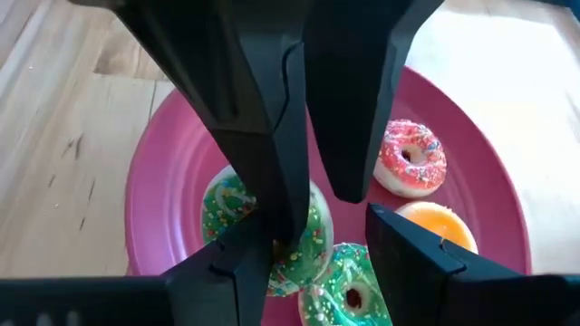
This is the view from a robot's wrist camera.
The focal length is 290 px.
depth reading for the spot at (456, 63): 252 millimetres.
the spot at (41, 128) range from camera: 152 millimetres.
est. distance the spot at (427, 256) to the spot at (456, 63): 242 millimetres.
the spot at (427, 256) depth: 65 millimetres.
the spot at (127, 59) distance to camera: 183 millimetres.
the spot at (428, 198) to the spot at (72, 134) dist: 199 millimetres.
